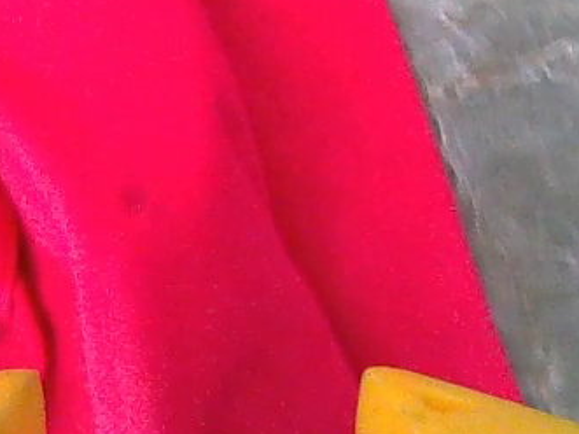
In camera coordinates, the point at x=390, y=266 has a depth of 5.6 inches.
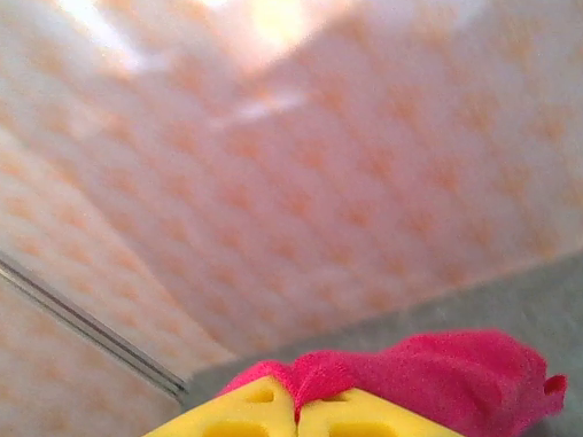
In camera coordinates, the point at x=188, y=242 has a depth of 30.7 inches.
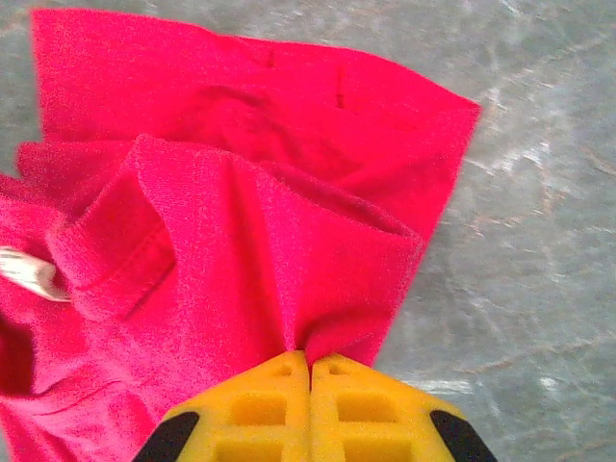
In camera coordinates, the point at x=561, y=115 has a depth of 6.3 inches.
